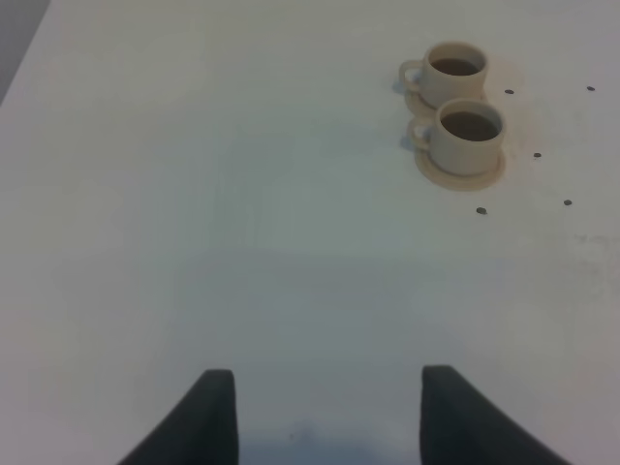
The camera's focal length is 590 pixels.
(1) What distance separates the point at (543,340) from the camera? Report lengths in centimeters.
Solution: 33.1 cm
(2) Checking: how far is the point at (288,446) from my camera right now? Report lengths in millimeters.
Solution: 294 mm
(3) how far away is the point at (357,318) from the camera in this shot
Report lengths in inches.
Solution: 13.3 in
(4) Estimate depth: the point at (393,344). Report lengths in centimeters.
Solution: 32.7 cm
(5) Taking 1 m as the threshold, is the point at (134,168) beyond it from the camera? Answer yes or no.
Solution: No
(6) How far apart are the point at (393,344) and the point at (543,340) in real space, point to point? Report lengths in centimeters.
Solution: 8.4 cm
